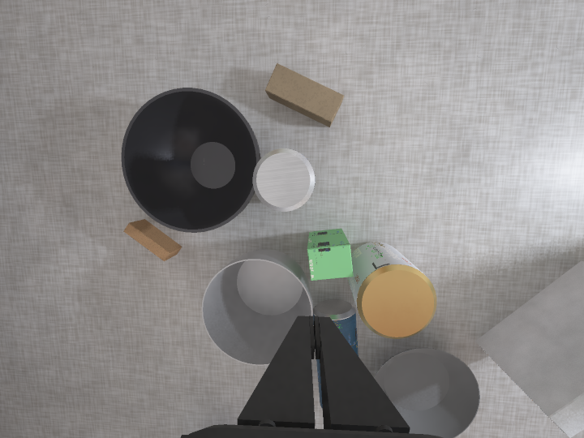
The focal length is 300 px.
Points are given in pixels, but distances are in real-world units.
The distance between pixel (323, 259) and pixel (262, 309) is 156 mm.
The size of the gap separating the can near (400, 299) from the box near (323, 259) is 8 mm.
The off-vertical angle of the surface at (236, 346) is 2 degrees.
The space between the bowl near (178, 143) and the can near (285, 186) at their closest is 6 mm.
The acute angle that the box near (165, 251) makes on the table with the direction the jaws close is 35 degrees.
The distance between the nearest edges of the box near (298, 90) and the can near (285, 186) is 50 mm.
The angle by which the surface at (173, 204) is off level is 60 degrees.
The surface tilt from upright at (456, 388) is 43 degrees.
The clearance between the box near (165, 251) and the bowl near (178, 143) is 47 mm.
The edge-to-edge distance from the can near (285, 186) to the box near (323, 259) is 43 mm.
